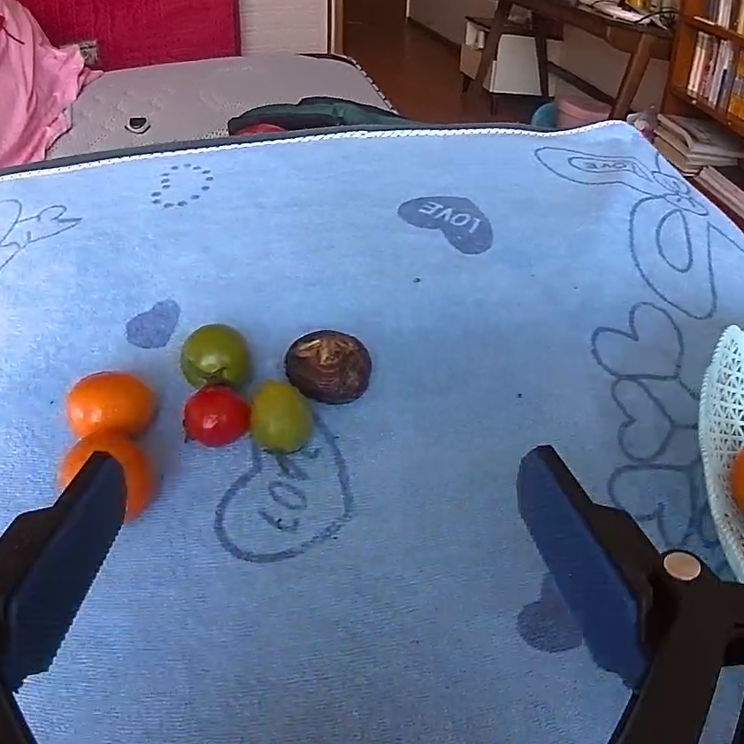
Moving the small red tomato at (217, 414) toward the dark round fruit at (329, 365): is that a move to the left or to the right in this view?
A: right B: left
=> A
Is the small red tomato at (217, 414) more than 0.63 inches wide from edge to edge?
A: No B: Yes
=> B
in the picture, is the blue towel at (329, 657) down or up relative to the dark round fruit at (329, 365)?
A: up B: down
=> B
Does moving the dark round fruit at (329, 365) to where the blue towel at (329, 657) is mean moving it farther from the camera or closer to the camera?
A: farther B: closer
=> B
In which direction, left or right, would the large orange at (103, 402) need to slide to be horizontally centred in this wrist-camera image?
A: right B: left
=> A
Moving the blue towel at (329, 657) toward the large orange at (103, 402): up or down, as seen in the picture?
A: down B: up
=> B
